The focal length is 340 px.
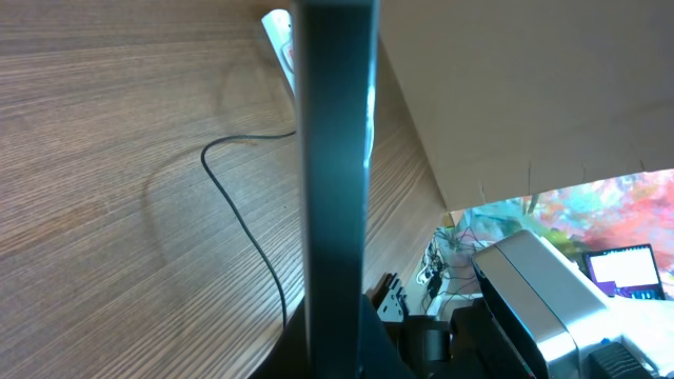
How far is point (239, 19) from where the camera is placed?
518 millimetres

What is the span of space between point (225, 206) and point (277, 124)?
0.17 metres

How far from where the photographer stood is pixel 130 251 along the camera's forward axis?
33.9cm

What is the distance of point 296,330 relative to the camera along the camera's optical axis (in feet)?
0.23

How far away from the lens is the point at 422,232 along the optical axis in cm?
83.6

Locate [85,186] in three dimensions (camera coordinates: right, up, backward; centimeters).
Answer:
(-23.9, 0.3, -32.1)

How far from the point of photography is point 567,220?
2.18 m

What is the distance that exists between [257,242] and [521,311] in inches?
15.56

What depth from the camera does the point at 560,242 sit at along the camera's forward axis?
7.383 ft

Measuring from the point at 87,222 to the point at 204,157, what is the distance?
5.77 inches

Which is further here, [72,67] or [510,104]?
[510,104]

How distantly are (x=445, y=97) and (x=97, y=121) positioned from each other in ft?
2.42

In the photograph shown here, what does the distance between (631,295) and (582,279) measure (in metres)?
2.62

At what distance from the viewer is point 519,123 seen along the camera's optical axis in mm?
788

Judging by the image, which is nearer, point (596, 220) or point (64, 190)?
point (64, 190)

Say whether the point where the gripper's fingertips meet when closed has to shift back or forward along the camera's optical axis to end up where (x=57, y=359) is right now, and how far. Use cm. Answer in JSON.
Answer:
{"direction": "forward", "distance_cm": 18.5}

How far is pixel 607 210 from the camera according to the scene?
6.813ft

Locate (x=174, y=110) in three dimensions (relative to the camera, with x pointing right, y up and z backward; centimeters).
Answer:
(-19.6, 9.6, -40.7)

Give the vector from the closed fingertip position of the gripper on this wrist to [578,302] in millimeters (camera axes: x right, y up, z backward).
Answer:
(69, 2, 0)

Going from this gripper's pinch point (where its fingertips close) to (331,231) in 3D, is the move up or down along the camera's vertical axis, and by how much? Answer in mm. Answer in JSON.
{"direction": "up", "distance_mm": 27}

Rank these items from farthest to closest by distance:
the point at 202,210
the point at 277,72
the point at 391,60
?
1. the point at 391,60
2. the point at 277,72
3. the point at 202,210

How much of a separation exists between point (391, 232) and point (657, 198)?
2.14 m

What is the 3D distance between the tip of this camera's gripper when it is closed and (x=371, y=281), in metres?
0.56

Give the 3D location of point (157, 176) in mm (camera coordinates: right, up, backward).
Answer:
(-199, 16, -375)

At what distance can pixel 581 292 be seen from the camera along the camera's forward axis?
97mm

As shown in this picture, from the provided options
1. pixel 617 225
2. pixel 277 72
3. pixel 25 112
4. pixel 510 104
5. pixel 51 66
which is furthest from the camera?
pixel 617 225
